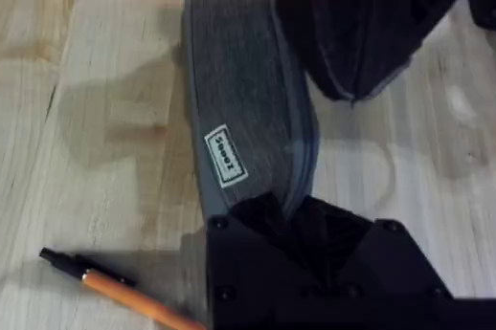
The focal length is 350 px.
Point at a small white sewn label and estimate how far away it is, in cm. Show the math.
Position in the image: (231, 168)
Edge pixels: (212, 131), (235, 182)
Size in the image = sqrt((235 - 212)^2 + (182 - 131)^2) = 56 px
Real size ≈ 3.7 cm
Distance = focal length * real size / size in the image = 350 * 3.7 / 56 = 23.1 cm
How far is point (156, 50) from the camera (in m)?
0.292
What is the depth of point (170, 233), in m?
0.245
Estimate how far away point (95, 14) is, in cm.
29.6
